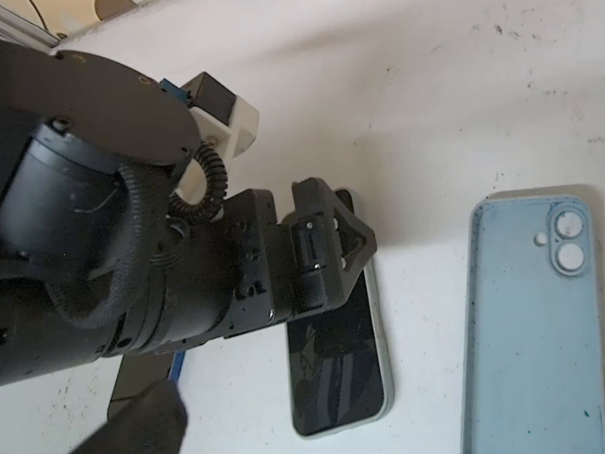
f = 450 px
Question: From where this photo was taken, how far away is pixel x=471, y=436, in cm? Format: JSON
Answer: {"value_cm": 25.7}

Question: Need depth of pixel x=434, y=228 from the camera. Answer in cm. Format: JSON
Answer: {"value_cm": 30.2}

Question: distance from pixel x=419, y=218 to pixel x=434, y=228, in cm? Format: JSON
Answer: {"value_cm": 1.4}

